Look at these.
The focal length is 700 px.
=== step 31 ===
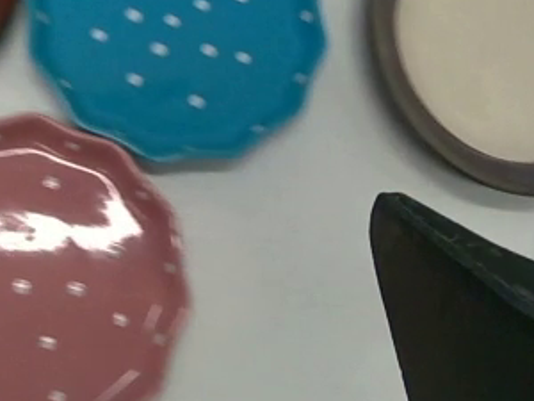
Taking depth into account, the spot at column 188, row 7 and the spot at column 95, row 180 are 0.132 m apart.
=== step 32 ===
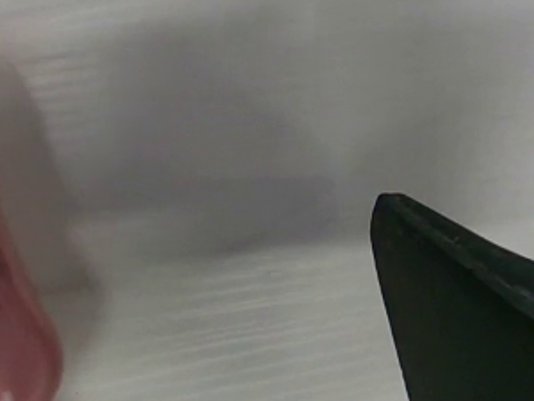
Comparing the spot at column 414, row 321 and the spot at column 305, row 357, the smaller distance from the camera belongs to the spot at column 414, row 321.
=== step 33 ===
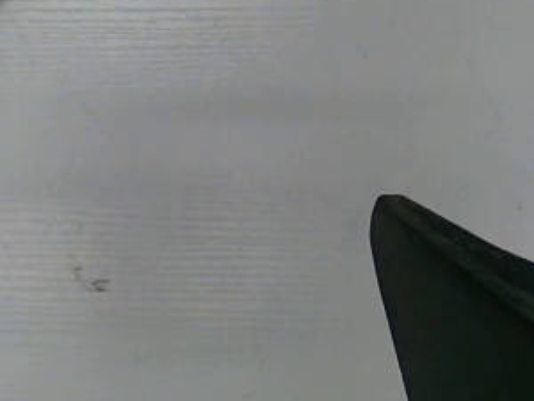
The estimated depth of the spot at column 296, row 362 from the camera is 0.333 m.
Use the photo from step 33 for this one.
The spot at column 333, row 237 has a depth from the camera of 0.323 m.
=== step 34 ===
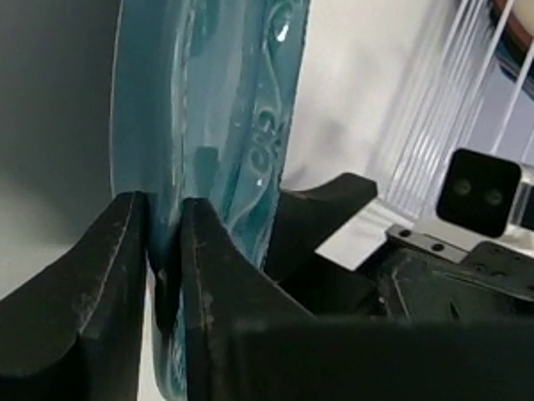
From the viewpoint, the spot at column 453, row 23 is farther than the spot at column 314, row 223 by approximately 0.232 m.
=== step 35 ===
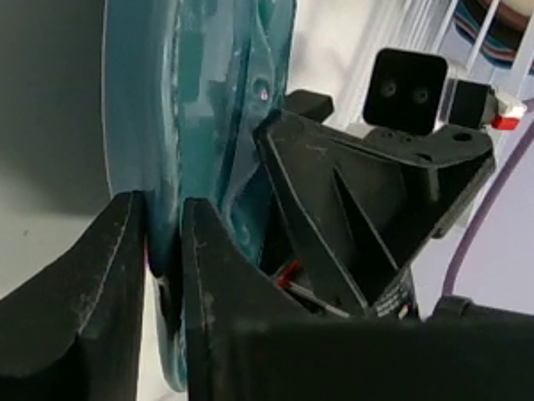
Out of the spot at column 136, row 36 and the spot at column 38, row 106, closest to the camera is the spot at column 136, row 36.
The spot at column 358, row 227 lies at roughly 0.255 m from the camera.
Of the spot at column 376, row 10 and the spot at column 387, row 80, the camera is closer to the spot at column 387, row 80.
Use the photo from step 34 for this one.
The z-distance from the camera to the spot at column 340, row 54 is 0.395 m.
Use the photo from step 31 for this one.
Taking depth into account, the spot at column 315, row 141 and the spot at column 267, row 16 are 0.090 m apart.
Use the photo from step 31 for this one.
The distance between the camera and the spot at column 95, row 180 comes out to 0.411 m.
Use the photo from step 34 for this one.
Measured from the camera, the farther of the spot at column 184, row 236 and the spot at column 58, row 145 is the spot at column 58, row 145.
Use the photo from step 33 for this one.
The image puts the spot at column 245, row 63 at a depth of 0.301 m.
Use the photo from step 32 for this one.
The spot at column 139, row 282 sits 0.168 m from the camera.
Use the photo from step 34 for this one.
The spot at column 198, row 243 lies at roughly 0.112 m from the camera.
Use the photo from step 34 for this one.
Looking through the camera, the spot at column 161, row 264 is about 0.137 m away.
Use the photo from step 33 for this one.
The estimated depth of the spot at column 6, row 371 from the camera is 0.313 m.
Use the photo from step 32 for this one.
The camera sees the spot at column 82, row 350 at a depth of 0.176 m.
